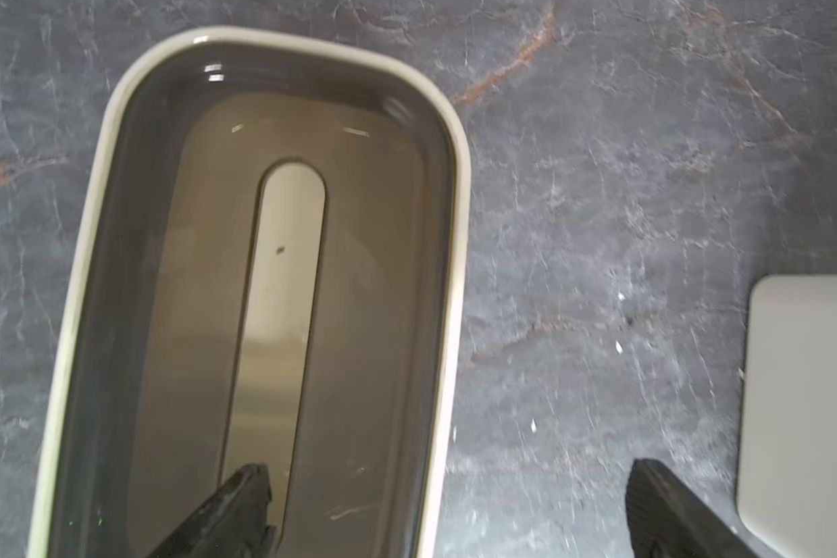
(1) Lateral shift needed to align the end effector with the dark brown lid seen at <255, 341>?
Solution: 0.063 meters left
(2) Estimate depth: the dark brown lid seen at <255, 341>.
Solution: 0.144 meters
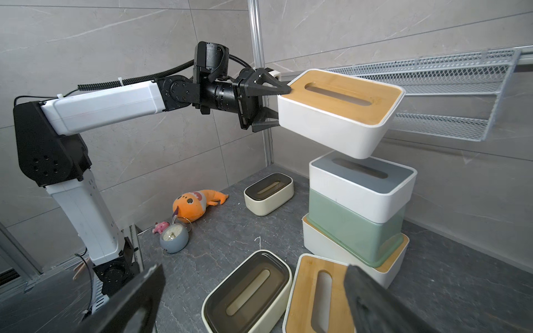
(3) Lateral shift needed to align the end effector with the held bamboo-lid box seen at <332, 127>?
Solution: 0.113 meters right
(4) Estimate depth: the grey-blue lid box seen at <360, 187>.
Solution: 0.340 meters
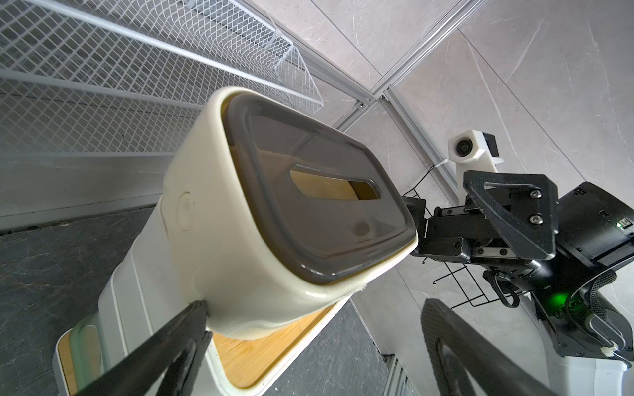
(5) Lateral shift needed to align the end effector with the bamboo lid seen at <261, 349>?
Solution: 0.032 meters left
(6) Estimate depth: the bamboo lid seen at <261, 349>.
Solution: 0.126 meters
